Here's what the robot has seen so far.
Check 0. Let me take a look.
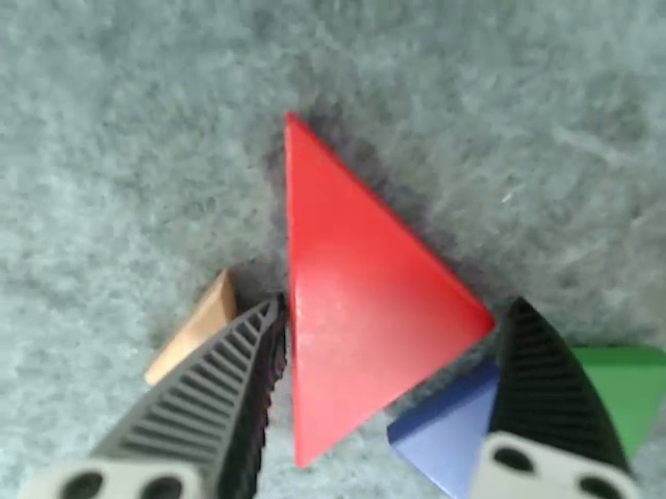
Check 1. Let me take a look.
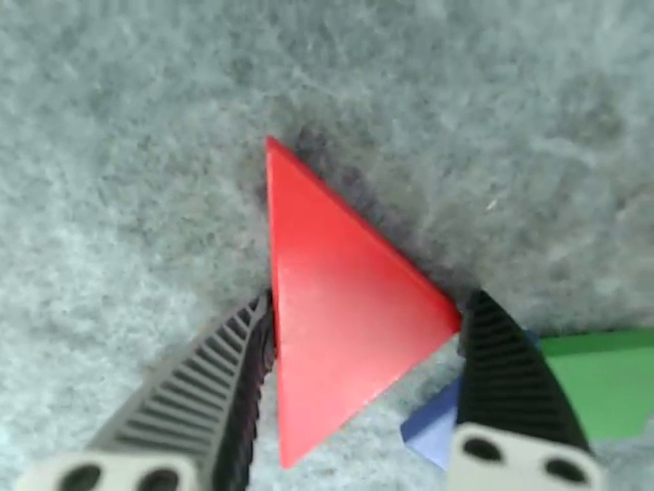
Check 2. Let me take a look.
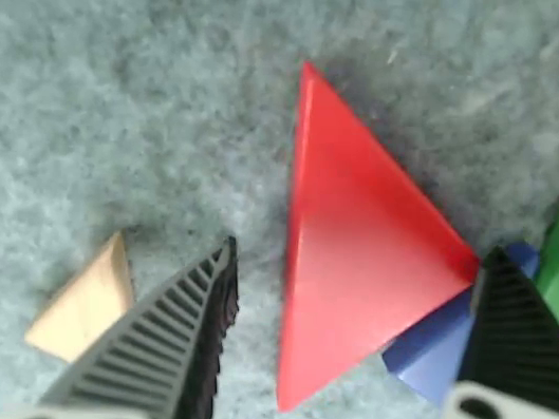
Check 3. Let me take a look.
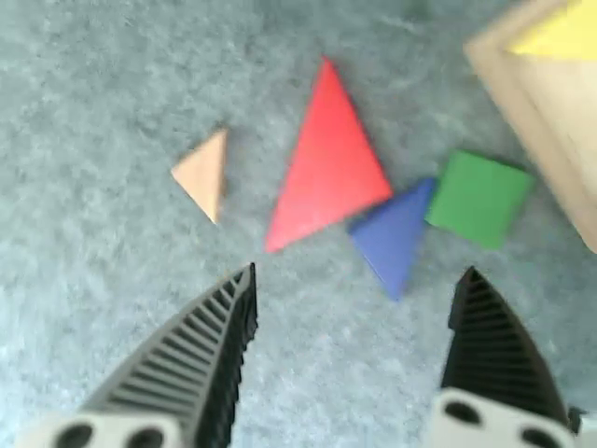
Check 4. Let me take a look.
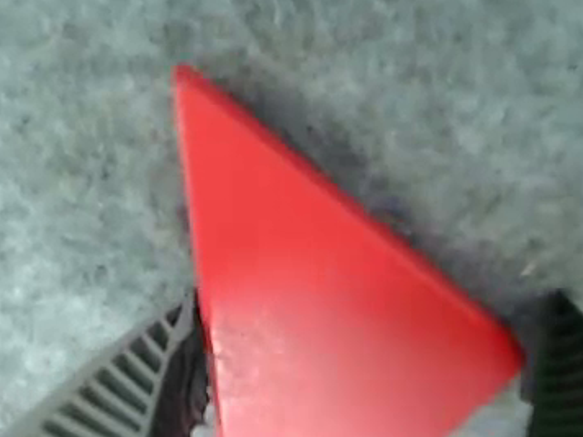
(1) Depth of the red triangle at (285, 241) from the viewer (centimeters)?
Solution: 10.3
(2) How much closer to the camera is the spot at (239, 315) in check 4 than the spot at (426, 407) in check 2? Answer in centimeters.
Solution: 4.8
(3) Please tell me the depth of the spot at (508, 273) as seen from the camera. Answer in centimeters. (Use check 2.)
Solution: 10.8
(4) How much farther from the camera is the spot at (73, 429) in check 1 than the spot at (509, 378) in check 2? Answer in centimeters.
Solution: 5.1
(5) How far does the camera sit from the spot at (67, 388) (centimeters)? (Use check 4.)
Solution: 9.7
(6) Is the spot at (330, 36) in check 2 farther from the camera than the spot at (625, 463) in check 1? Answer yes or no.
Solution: no
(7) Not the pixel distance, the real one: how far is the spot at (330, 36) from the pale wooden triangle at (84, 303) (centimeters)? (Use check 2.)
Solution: 8.0
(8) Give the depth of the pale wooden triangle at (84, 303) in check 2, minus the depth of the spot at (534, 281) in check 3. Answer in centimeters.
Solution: -10.6
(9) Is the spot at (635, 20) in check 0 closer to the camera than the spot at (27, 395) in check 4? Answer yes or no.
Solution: yes
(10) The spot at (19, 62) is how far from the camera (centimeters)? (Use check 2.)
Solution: 9.4
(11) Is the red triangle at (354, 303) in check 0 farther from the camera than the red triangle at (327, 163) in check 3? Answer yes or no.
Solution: no
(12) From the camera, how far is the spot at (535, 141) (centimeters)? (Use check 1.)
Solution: 10.2
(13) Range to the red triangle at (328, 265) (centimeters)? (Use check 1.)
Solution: 10.5
